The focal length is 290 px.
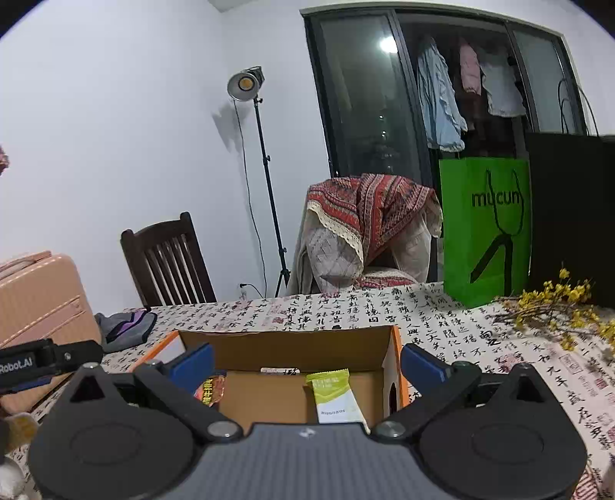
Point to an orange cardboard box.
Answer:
[395,357]

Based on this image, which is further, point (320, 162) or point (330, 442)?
point (320, 162)

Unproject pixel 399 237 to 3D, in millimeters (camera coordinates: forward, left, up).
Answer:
(1125, -373, 164)

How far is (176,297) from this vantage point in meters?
0.997

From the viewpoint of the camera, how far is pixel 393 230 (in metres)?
1.047

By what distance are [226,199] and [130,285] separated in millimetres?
921

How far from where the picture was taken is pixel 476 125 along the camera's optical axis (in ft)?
7.980

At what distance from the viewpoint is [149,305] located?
2.810ft

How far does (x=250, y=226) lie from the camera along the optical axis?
1.888 m

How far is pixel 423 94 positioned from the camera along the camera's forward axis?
1.997m

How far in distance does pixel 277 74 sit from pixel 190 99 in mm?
652

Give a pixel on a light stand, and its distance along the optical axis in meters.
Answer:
(270,185), 1.641 meters

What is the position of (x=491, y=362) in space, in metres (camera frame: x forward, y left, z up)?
(0.319, -0.249, -0.115)

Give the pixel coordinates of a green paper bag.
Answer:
[486, 227]

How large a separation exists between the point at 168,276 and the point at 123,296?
221 mm

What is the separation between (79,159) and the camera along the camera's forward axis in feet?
1.955

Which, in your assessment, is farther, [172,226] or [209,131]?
[209,131]

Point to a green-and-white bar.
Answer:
(332, 395)

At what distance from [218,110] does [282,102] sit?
1.330 feet

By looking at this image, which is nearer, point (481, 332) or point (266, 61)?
point (481, 332)

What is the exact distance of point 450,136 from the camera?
2002 millimetres
